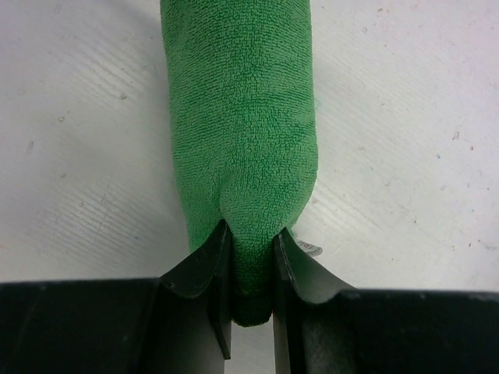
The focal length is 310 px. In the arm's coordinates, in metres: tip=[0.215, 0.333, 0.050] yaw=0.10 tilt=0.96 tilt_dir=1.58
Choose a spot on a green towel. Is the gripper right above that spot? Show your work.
Green towel: pixel (239, 54)
Going straight down, the gripper lands at: (252, 228)
Error right in the image: about -0.010 m
Error up in the image: about 0.072 m
Image right, in the arm's axes = (cos(yaw), sin(yaw)) = (cos(0.10), sin(0.10)) = (0.995, 0.100)
Image up, in the arm's axes = (-sin(yaw), cos(yaw)) = (-0.100, 0.995)
Move = error right * image right + error up * image up = -0.010 * (0.995, 0.100) + 0.072 * (-0.100, 0.995) = (-0.017, 0.071) m
New position = tip + move = (0.215, 0.333) + (-0.017, 0.071) = (0.198, 0.404) m
Distance to move = sqrt((-0.017)^2 + 0.071^2) = 0.073 m
Lined up (within 0.02 m)? 0.073 >= 0.02, so no
